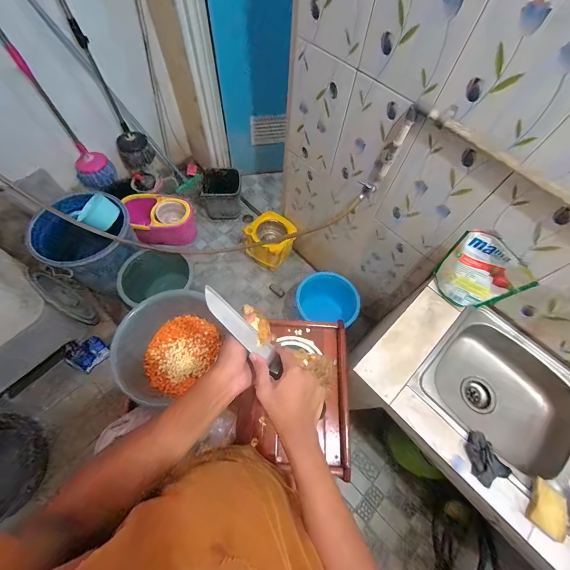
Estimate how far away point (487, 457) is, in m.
0.67
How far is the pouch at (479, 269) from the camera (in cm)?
78.3
